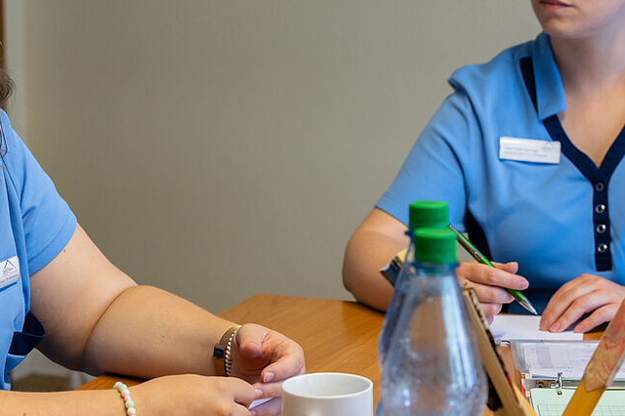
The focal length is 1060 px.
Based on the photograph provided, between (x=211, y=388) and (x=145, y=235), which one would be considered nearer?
(x=211, y=388)

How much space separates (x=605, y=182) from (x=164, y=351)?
899 millimetres

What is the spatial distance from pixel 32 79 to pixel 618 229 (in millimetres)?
2138

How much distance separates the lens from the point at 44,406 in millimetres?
1031

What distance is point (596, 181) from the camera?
186 centimetres

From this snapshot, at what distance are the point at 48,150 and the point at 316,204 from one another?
36.3 inches

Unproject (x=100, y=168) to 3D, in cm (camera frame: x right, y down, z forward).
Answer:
(-68, -13, 336)

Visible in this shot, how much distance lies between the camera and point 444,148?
194 centimetres

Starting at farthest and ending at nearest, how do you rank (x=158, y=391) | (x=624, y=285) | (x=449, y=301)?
(x=624, y=285) > (x=158, y=391) > (x=449, y=301)

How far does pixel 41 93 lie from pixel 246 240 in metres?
0.83

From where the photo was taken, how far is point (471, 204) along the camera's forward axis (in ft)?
6.39

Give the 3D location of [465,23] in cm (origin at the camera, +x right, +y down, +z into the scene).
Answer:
(42, -51, 295)

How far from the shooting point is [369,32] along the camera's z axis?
3031 mm

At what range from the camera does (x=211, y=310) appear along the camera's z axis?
3.26 metres

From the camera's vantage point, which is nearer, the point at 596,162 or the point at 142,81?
the point at 596,162

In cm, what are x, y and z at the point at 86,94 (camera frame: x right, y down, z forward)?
(-72, -36, 334)

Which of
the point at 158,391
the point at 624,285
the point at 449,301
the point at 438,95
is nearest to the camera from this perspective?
the point at 449,301

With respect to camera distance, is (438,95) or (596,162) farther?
(438,95)

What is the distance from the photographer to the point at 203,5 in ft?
10.4

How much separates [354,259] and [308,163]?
1.43m

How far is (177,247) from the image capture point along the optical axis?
3324 mm

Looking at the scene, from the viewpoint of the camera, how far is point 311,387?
1.02 m

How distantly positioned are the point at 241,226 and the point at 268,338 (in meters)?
1.99
